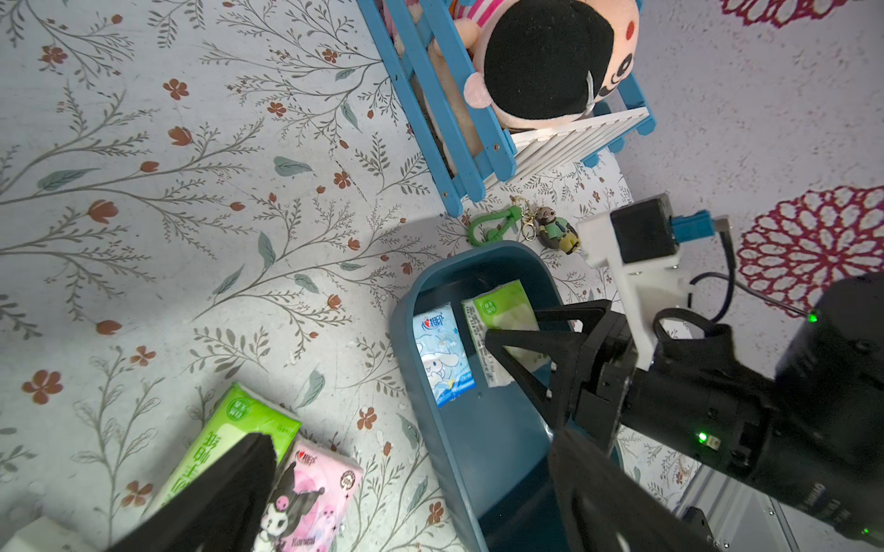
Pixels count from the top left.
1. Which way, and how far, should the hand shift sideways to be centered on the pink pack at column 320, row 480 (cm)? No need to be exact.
Left: 7 cm
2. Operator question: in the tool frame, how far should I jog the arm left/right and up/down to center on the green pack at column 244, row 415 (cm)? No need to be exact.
Left: 11 cm; down: 8 cm
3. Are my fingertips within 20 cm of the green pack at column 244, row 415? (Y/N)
Y
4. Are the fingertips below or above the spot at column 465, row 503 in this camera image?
Above
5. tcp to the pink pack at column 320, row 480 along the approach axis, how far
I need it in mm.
65 mm
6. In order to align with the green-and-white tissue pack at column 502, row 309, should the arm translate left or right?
Right
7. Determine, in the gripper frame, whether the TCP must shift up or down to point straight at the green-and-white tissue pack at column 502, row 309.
Down
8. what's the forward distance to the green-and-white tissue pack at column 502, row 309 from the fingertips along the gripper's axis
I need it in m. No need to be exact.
0.17 m
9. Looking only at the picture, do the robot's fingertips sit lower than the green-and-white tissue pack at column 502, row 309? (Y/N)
Y
